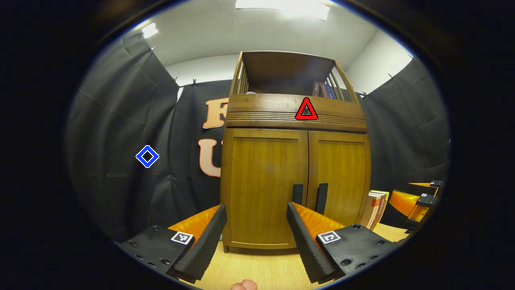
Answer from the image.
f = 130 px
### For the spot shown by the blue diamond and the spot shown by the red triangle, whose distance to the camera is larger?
spot shown by the blue diamond

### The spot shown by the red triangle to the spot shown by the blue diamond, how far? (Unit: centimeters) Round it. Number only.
96

